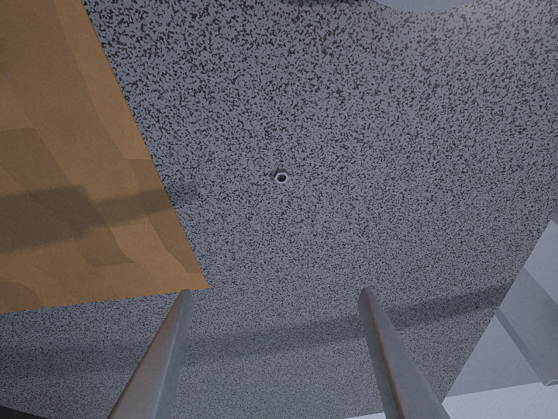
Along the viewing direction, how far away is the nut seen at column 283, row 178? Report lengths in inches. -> It's 8.3 in away.
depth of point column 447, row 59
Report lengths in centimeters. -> I'd estimate 16.7 cm.
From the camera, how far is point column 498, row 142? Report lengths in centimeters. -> 20.9 cm or so.
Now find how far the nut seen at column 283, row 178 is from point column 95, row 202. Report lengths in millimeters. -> 144 mm or so.
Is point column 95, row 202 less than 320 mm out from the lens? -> yes
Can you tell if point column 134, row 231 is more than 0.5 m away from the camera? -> no
